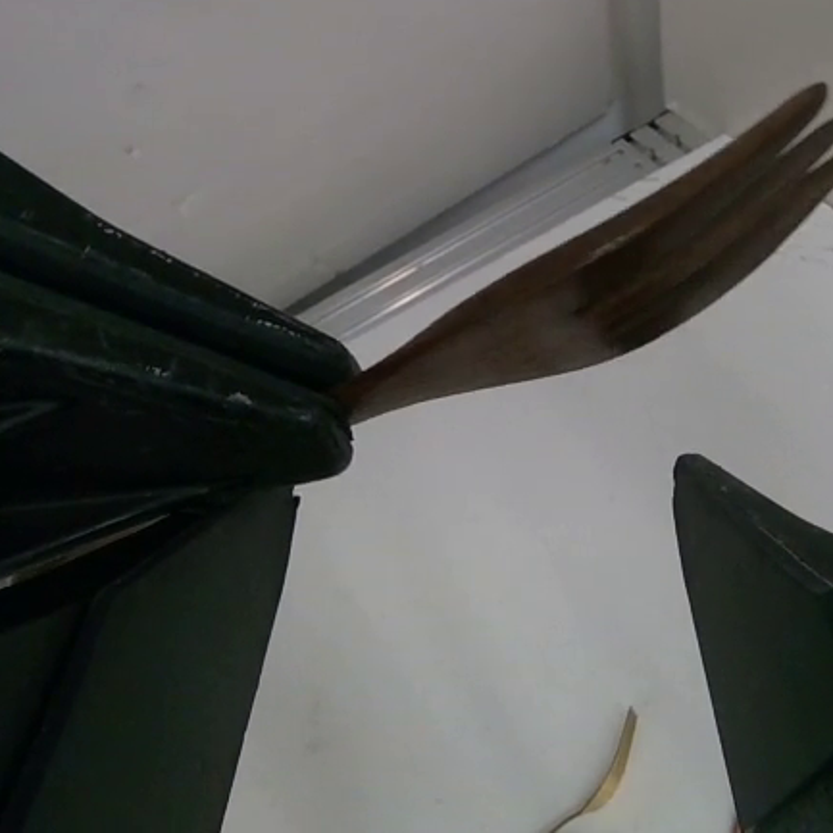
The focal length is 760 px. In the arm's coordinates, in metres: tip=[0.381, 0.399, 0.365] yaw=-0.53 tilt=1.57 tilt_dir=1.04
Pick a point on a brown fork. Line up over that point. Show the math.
Brown fork: at (624, 283)
Going straight down, the gripper lands at: (606, 806)
Error right in the image ≈ 0.029 m
Error up in the image ≈ -0.016 m (measured parallel to the ground, though from here the point appears above the landing spot)
Image right, in the arm's axes = (cos(yaw), sin(yaw)) = (cos(-0.53), sin(-0.53)) = (0.863, -0.506)
Image up, in the arm's axes = (-sin(yaw), cos(yaw)) = (0.506, 0.863)
Move = error right × image right + error up × image up = 0.029 × (0.863, -0.506) + (-0.016) × (0.506, 0.863) = (0.017, -0.028) m
New position = tip + move = (0.381, 0.399) + (0.017, -0.028) = (0.398, 0.371) m
Distance to move = √(0.017² + (-0.028)²) = 0.033 m
Lined up before moving (within 0.02 m)? 0.033 ≥ 0.02, so no
